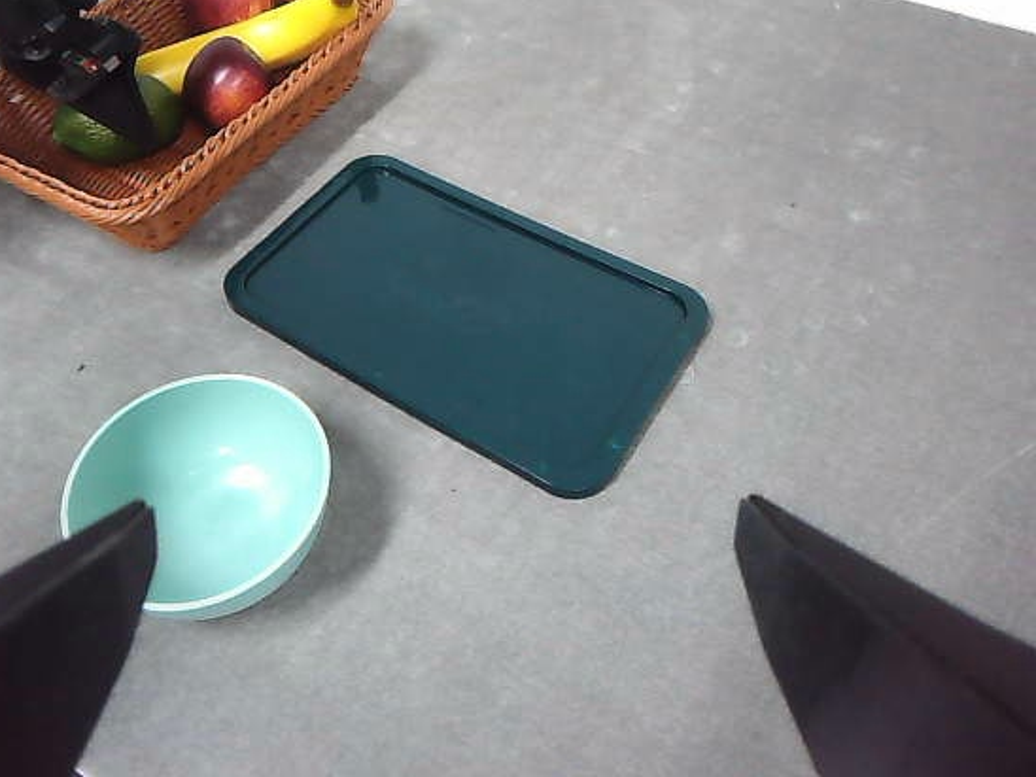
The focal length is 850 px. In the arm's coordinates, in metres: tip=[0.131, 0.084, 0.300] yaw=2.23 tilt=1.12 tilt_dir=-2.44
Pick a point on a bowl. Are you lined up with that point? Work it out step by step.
Bowl: at (224, 450)
Going straight down, the gripper lands: below the picture
Error right in the picture ≈ -0.135 m
Error up in the picture ≈ 0.188 m
Picture right, in the arm's axes = (cos(yaw), sin(yaw)) = (cos(2.23), sin(2.23)) = (-0.612, 0.790)
Picture up, in the arm's axes = (-sin(yaw), cos(yaw)) = (-0.790, -0.612)
Move = error right × picture right + error up × picture up = -0.135 × (-0.612, 0.790) + 0.188 × (-0.790, -0.612) = (-0.066, -0.222) m
Goal = tip + move = (0.131, 0.084) + (-0.066, -0.222) = (0.065, -0.138) m
Length of the move = √((-0.066)² + (-0.222)²) = 0.232 m
Lined up (within 0.02 m)? 0.232 ≥ 0.02, so no
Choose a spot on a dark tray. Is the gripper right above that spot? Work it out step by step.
Dark tray: at (517, 337)
Going straight down, the gripper lands: below the picture
Error right in the picture ≈ 0.021 m
Error up in the picture ≈ 0.272 m
Picture right, in the arm's axes = (cos(yaw), sin(yaw)) = (cos(2.23), sin(2.23)) = (-0.612, 0.790)
Picture up, in the arm's axes = (-sin(yaw), cos(yaw)) = (-0.790, -0.612)
Move = error right × picture right + error up × picture up = 0.021 × (-0.612, 0.790) + 0.272 × (-0.790, -0.612) = (-0.228, -0.150) m
Goal = tip + move = (0.131, 0.084) + (-0.228, -0.150) = (-0.097, -0.066) m
Length of the move = √((-0.228)² + (-0.150)²) = 0.273 m
Lined up (within 0.02 m)? 0.273 ≥ 0.02, so no
